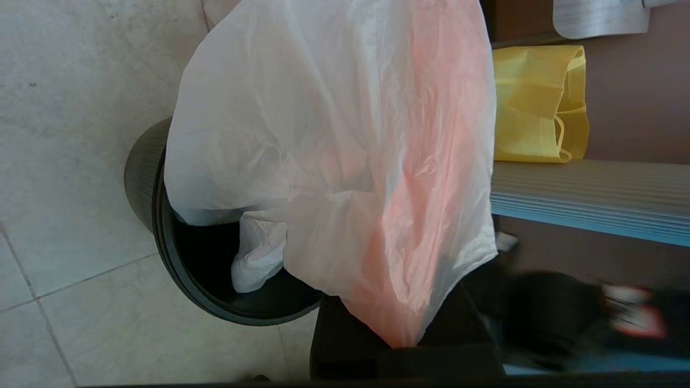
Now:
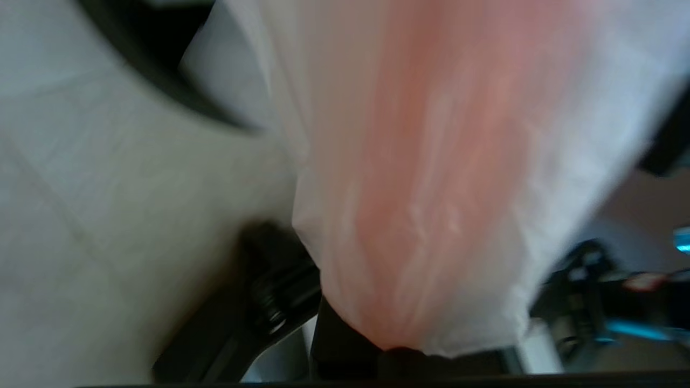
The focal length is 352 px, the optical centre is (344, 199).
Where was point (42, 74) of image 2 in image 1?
[85, 263]
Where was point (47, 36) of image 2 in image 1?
[95, 234]
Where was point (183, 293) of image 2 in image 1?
out of view
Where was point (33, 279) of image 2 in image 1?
out of view
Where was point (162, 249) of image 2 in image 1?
out of view
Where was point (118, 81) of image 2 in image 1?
[141, 261]
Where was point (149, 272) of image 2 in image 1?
out of view
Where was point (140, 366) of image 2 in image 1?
out of view
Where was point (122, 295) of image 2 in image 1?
out of view
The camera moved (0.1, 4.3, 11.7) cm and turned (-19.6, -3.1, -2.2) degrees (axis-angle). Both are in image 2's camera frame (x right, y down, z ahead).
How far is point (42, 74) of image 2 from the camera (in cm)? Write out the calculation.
Match in image 1: (85, 263)
Lens distortion: small
Corrected for the turn = (85, 263) rotated by (19.6, 3.1, 2.2) degrees = (113, 132)
Shift in x = 113 - 42 = 71 px
Pixels from centre = 113 - 344 = -231 px
Depth = (focal length × move right - pixels from centre × move ahead) / shift = (352 × 0.1 - (-231) × 11.7) / 71 = (35.2 - (-2702.7)) / 71 = 2737.9 / 71 = 38.6 cm
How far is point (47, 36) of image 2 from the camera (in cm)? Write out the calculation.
Match in image 1: (95, 234)
Lens distortion: small
Corrected for the turn = (95, 234) rotated by (19.6, 3.1, 2.2) degrees = (117, 103)
Shift in x = 117 - 47 = 70 px
Pixels from centre = 117 - 344 = -227 px
Depth = (focal length × move right - pixels from centre × move ahead) / shift = (352 × 0.1 - (-227) × 11.7) / 70 = (35.2 - (-2655.9)) / 70 = 2691.1 / 70 = 38.4 cm
